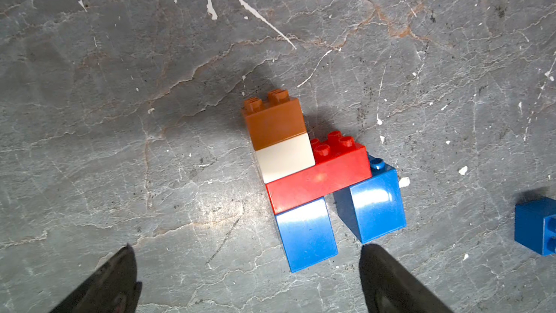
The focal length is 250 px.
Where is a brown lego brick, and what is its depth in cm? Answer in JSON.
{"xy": [273, 118], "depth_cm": 13.7}
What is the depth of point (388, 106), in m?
0.180
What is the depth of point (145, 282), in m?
0.175
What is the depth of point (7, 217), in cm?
15.7
